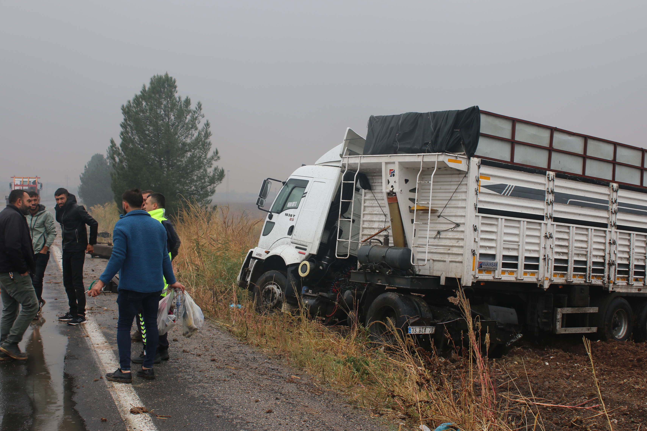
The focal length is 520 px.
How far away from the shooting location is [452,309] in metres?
6.92

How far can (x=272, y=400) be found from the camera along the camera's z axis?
4.46 meters

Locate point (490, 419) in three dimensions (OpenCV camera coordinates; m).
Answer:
(1.23, 1.51, 3.84)

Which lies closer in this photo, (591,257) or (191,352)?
(191,352)

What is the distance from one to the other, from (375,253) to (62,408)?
4405mm

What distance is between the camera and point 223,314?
846 cm

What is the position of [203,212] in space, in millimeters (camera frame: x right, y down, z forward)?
(-3363, -72, 14576)

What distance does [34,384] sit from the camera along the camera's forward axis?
459cm

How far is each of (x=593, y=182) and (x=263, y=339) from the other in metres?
5.55

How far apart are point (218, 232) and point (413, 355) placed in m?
7.62

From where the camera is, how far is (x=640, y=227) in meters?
8.81

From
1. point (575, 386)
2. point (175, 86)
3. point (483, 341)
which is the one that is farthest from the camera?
point (175, 86)

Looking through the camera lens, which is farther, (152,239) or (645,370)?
(645,370)

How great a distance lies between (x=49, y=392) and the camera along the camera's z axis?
4.39 metres

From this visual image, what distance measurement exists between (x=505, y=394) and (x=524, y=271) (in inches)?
103

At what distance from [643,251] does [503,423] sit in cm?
658

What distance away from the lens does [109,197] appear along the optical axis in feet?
164

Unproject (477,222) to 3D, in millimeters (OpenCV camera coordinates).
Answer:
(1992, 89, 6705)

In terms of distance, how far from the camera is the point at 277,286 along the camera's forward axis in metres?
8.95

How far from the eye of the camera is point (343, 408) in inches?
173

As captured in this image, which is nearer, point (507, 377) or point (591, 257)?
point (507, 377)

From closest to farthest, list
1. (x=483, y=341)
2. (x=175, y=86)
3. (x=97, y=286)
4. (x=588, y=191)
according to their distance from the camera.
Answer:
1. (x=97, y=286)
2. (x=483, y=341)
3. (x=588, y=191)
4. (x=175, y=86)

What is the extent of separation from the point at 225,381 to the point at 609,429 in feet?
10.9
